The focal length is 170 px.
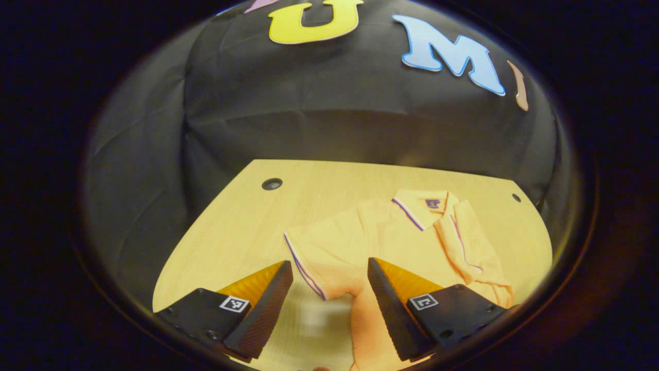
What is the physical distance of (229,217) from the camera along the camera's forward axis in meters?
0.312

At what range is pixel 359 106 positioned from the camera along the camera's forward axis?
401mm

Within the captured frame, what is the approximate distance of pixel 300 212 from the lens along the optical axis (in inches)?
13.20

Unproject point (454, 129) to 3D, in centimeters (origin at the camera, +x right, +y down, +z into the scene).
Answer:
(38.5, -21.2, 37.2)

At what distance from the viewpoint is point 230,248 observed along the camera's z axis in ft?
0.809

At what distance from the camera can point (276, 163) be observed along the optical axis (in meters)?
0.517

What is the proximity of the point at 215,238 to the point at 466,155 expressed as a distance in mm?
763

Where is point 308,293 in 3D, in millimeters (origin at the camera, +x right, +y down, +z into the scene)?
(-32, 170, 193)

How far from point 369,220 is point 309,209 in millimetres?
128

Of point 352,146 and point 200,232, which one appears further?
point 352,146

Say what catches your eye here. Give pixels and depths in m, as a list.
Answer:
- wooden table (242,216): 0.318 m

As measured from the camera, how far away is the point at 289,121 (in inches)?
17.80

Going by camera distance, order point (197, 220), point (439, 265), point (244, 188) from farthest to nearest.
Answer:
point (244, 188), point (197, 220), point (439, 265)

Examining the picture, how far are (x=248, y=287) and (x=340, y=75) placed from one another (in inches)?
20.10

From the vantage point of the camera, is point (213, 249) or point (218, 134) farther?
point (218, 134)

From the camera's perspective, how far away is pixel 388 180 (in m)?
0.434

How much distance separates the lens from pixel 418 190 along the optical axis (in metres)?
0.393

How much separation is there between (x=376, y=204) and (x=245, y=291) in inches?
12.36
